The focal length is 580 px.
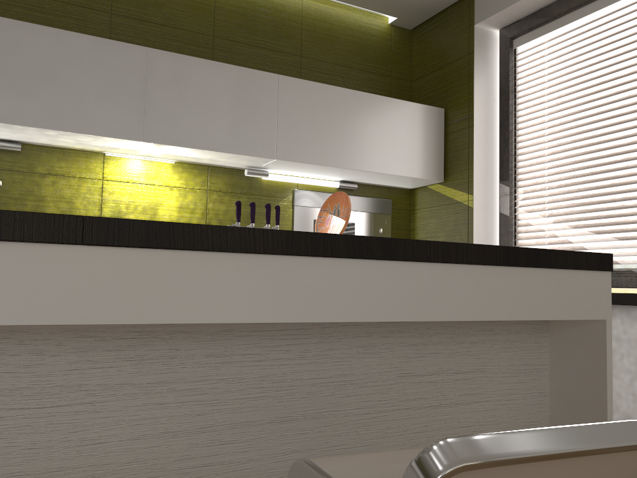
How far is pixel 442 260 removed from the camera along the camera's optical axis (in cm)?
142

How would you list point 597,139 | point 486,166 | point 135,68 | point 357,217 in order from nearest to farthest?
point 135,68 → point 486,166 → point 357,217 → point 597,139

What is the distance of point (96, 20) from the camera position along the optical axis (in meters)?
2.83

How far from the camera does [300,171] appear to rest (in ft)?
10.3

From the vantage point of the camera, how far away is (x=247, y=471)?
4.52 feet

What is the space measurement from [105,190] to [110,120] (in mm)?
426

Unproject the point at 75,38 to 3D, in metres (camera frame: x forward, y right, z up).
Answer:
(2.46, -1.03, 0.85)

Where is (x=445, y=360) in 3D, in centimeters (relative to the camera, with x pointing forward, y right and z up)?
(168, 37, -35)

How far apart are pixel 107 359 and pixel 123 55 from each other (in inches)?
68.1

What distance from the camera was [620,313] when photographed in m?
2.37

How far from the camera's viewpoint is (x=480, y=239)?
10.4 feet

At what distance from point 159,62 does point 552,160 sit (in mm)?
1973

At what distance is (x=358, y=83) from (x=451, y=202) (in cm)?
92

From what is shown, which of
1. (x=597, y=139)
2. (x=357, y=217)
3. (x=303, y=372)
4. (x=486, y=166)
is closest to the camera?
(x=303, y=372)

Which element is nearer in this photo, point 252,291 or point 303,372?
point 252,291

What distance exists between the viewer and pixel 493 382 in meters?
1.76

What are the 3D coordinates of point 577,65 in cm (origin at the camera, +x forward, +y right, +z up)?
(1105, 492, 330)

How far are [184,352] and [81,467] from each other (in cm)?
31

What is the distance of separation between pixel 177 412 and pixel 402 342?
64 centimetres

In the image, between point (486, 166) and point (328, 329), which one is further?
point (486, 166)

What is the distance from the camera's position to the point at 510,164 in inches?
124

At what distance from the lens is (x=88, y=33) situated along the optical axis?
9.20 feet

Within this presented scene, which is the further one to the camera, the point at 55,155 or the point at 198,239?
the point at 55,155
